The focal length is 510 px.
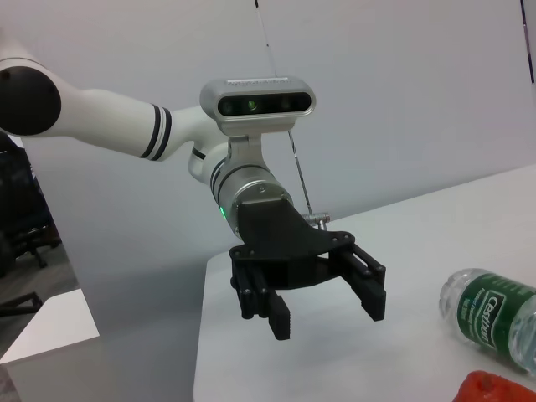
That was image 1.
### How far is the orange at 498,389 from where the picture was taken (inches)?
11.6 inches

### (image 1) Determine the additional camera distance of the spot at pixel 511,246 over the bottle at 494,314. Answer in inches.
8.3 inches

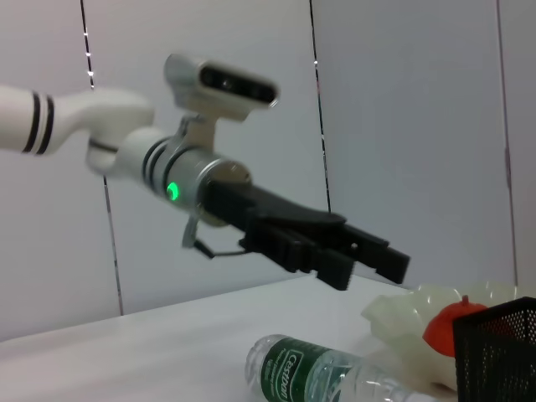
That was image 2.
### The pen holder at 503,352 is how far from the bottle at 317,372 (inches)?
6.2 inches

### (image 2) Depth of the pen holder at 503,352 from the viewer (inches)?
11.7 inches

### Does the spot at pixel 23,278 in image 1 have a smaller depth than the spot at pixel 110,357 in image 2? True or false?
false

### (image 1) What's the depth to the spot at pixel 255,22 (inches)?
31.2 inches

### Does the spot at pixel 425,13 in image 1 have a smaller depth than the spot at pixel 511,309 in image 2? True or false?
false

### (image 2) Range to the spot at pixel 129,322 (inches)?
31.1 inches

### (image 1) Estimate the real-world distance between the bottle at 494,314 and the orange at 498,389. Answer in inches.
4.1 inches

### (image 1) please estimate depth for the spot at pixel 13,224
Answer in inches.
133.3 inches

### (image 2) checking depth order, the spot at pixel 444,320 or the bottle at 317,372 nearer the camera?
the bottle at 317,372

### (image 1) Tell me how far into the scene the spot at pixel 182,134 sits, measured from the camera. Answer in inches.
21.0 inches

